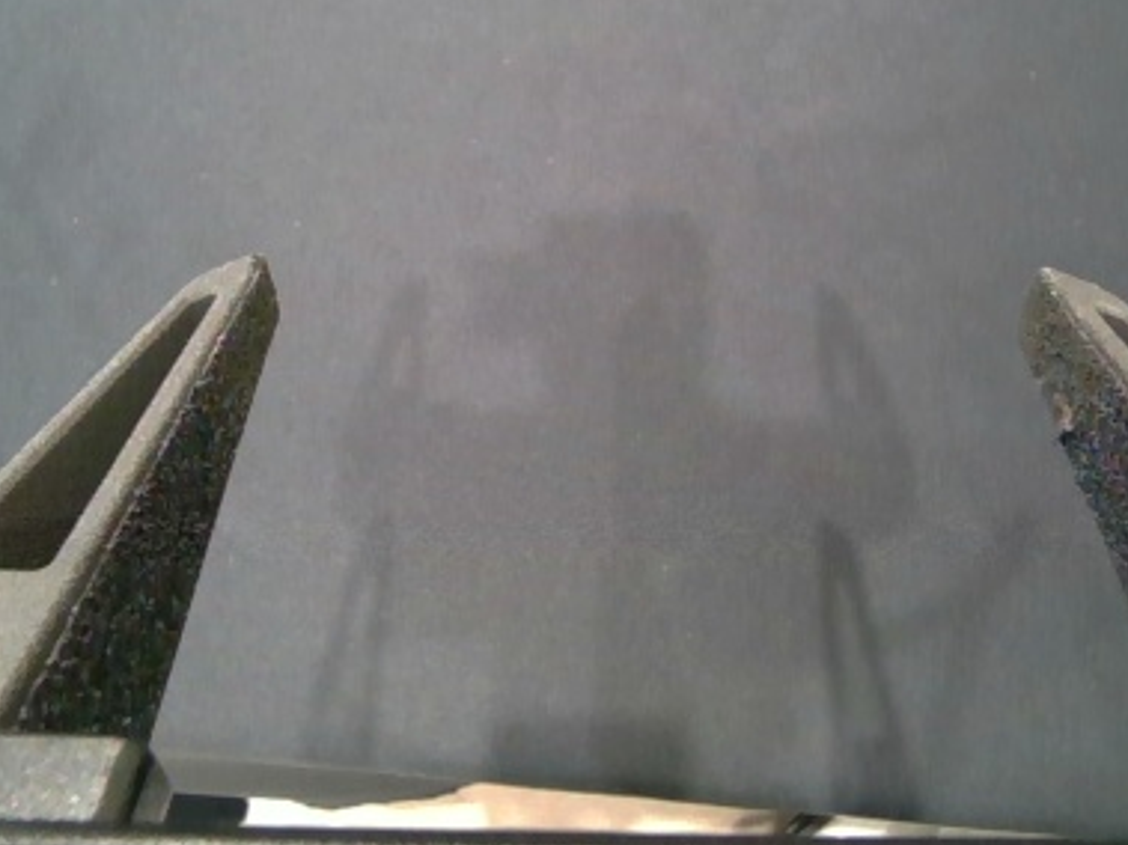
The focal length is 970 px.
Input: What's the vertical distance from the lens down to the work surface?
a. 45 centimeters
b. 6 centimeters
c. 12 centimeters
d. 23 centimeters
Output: d
